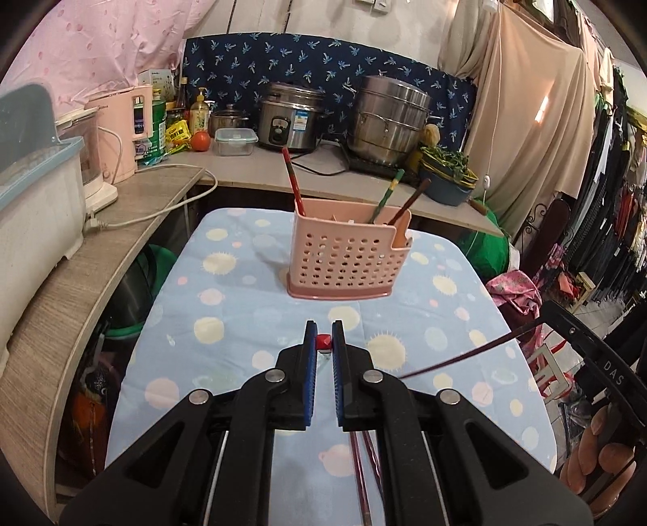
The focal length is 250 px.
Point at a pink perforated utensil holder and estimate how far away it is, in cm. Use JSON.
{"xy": [338, 260], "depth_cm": 35.6}
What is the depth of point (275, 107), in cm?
74.2
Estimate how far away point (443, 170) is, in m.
0.730
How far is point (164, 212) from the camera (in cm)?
39.0
